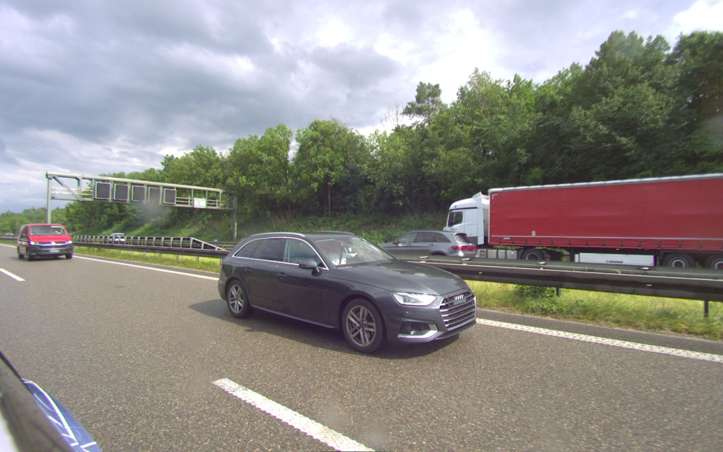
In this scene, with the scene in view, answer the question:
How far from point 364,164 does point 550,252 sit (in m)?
40.8

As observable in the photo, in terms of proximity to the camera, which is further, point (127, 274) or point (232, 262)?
point (127, 274)

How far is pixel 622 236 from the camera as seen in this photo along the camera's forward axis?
1632cm

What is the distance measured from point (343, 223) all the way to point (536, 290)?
139 ft

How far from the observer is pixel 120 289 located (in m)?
9.76

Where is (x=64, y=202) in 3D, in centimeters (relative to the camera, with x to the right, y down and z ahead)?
(-3279, -247, 4223)

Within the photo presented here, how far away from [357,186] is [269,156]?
50.5 feet

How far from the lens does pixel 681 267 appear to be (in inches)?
299

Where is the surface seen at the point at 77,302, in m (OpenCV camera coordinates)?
(-5.92, 1.60, 8.00)

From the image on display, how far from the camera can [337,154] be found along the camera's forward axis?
53468 millimetres

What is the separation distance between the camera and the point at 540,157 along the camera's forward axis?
35.1 m

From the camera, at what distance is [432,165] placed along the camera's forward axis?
1551 inches

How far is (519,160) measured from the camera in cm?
3349

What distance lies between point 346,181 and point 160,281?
39.6 metres

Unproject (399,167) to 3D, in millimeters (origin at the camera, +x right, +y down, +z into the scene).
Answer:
(5370, -6878, 45972)

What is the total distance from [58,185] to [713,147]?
59.8 m

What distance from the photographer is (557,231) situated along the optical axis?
1799cm

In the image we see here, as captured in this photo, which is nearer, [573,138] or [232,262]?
[232,262]

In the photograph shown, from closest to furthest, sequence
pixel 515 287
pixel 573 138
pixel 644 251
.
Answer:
1. pixel 515 287
2. pixel 644 251
3. pixel 573 138

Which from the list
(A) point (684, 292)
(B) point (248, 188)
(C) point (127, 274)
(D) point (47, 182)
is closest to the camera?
(A) point (684, 292)

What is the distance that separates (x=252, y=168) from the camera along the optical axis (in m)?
54.9

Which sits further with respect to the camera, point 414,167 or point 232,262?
point 414,167

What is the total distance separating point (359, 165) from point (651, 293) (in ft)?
153
